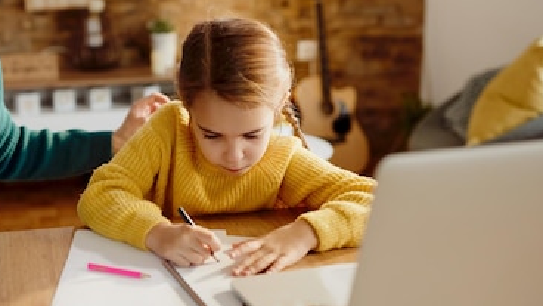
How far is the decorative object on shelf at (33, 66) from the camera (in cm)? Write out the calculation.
Opposite edges: (1, 68), (59, 65)
Real size across the view ≈ 27.5 cm
Apparent size = √((59 - 1)² + (68 - 65)²) = 58 px
Focal length ≈ 850 px
Depth = focal length · real size / apparent size = 850 · 27.5 / 58 = 403.0 cm
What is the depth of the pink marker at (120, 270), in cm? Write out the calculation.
Opposite edges: (86, 266), (148, 276)
Real size across the view ≈ 8.2 cm
Apparent size = √((148 - 86)² + (276 - 266)²) = 63 px
Depth = focal length · real size / apparent size = 850 · 8.2 / 63 = 110.6 cm
